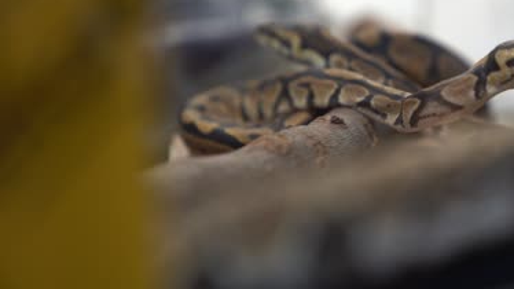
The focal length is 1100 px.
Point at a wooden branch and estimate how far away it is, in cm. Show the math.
Location: (263, 158)
Edges: (155, 191), (370, 125)
Size in the image = sqrt((370 - 155)^2 + (191 - 125)^2) = 225 px
Real size ≈ 8.5 cm
Distance = focal length * real size / size in the image = 1100 * 8.5 / 225 = 41.6 cm
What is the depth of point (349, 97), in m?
0.469
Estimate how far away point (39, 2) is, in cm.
27.0
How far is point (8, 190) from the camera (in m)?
0.279
